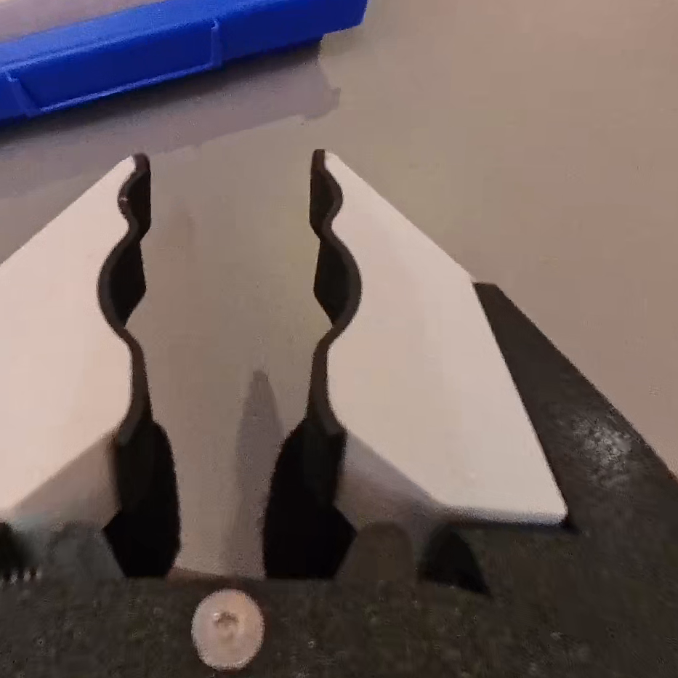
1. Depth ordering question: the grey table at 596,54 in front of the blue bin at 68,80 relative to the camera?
no
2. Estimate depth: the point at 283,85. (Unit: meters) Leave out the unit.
0.245
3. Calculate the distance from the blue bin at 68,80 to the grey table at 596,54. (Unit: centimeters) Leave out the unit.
23.2
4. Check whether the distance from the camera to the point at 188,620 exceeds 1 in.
yes
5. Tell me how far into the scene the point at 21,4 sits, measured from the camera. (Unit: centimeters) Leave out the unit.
17.9
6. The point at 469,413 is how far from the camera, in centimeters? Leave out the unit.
8.1
